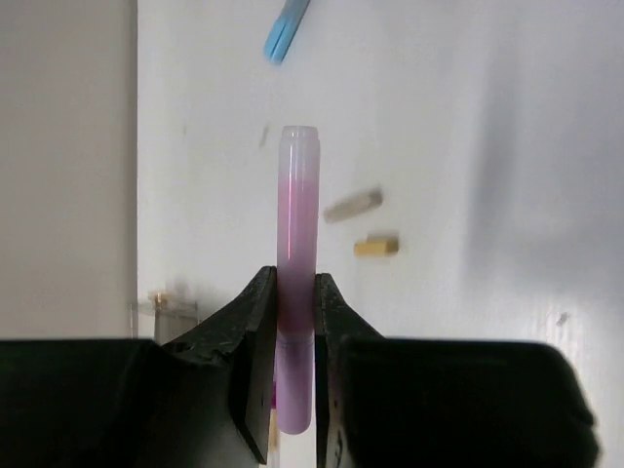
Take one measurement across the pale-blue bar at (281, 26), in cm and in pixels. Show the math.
Actual size ~ 2.6 cm
Edge pixels: (273, 23), (295, 33)
Apparent size = sqrt((295 - 273)**2 + (33 - 23)**2) = 24 px
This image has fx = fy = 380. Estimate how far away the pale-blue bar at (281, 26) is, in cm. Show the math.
Depth = focal length * actual size / apparent size = 380 * 2.6 / 24 = 41.2 cm
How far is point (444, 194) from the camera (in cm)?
31.2
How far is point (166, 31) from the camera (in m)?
0.573
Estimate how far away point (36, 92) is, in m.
0.534
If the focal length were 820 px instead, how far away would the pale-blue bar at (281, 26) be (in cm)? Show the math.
Depth = focal length * actual size / apparent size = 820 * 2.6 / 24 = 88.8 cm
